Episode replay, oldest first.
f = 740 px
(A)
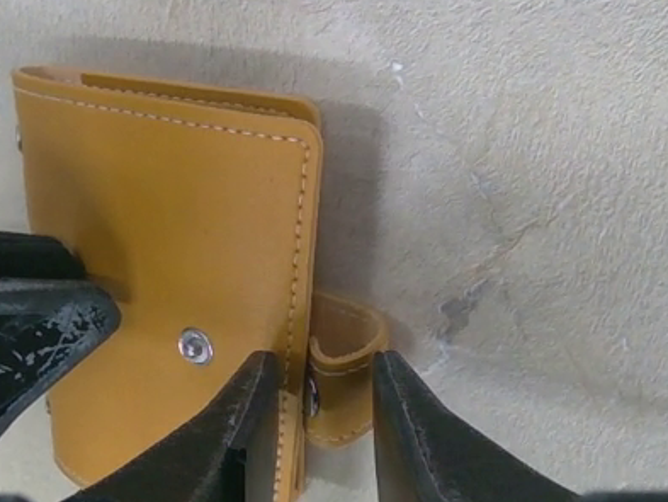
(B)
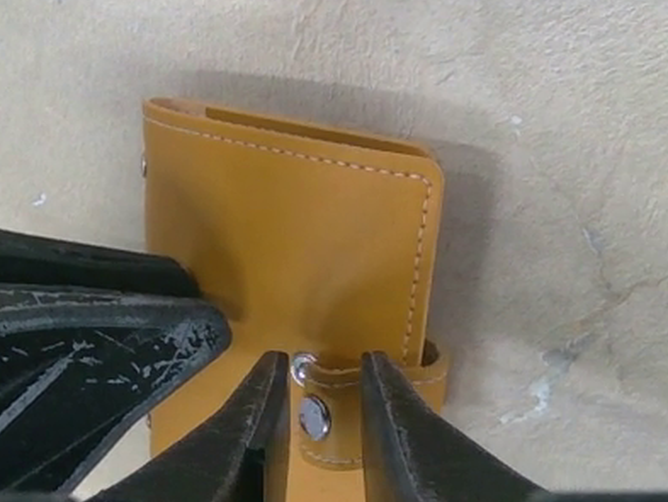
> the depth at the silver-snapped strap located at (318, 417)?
6.2 inches
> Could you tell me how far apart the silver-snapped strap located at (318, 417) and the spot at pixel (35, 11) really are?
5.1 inches
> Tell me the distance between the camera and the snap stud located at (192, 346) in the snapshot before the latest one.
6.4 inches
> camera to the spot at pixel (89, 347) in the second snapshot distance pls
5.5 inches
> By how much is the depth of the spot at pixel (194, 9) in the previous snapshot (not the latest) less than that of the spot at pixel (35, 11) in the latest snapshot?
1.6 inches
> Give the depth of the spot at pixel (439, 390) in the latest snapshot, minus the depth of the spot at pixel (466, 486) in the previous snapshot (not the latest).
3.2 inches
